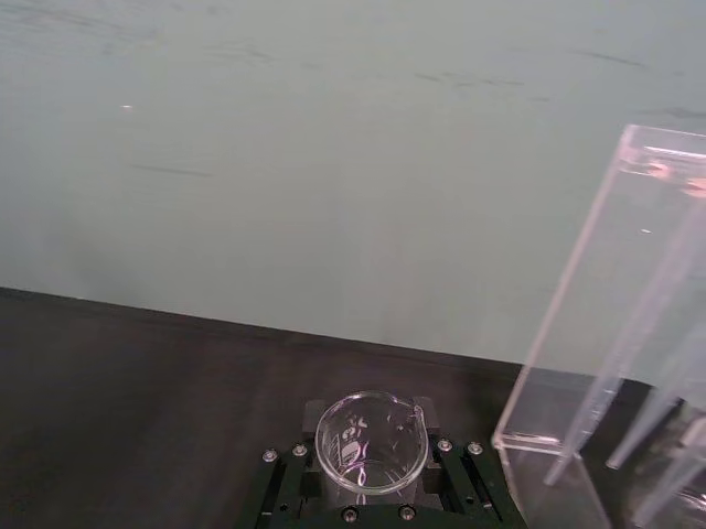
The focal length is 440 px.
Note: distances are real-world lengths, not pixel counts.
distance from the spot at pixel 249,69 to the spot at pixel 456,381 = 48cm.
the spot at pixel 249,69 compared to the spot at pixel 103,384, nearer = The spot at pixel 103,384.
depth to the spot at pixel 474,265 = 69cm.
nearer of the spot at pixel 456,381 and the spot at pixel 399,213 = The spot at pixel 456,381.
range the spot at pixel 516,64 to the spot at pixel 399,213 = 25cm.
depth at the spot at pixel 204,98 = 59cm.
spatial distance the spot at pixel 204,98 to the spot at pixel 474,265 = 47cm.
camera-to-spot at pixel 516,64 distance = 53cm.
